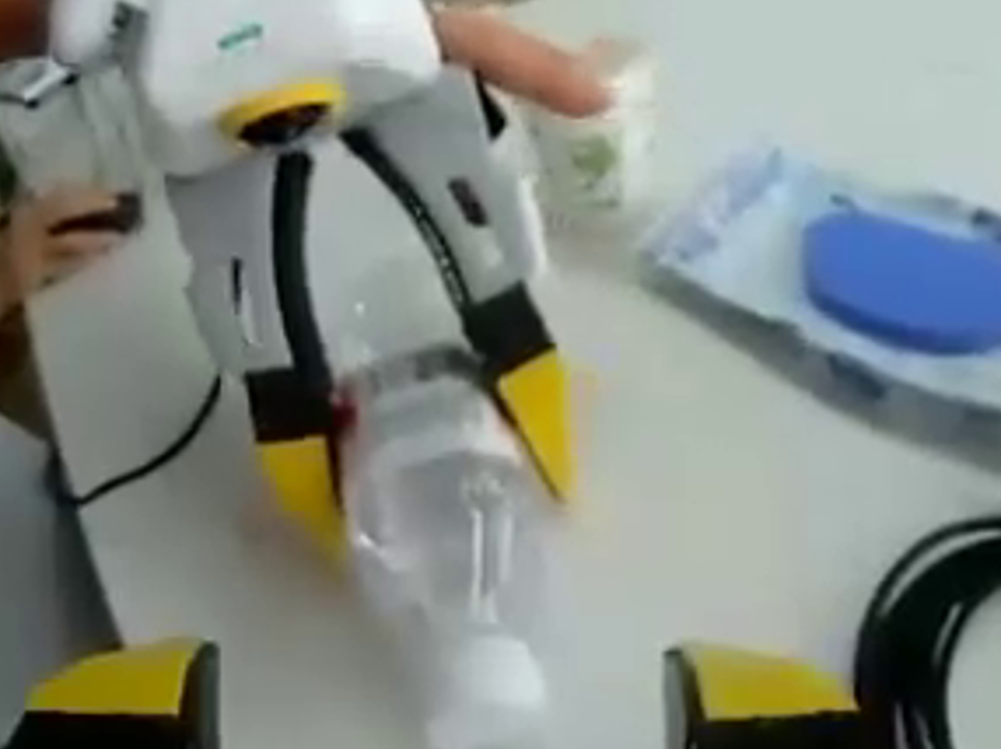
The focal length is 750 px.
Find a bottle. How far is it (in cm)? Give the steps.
Pixel: (442, 498)
Edge pixels: (351, 551), (544, 551)
Size in pixels = 544 - 351 = 193 px
True size ≈ 5.1 cm
Depth = focal length × true size / size in pixels = 750 × 5.1 / 193 = 19.8 cm
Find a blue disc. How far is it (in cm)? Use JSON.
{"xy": [911, 288], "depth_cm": 23.9}
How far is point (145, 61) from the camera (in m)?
0.141
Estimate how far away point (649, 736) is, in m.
0.164
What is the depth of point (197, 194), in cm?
20.3
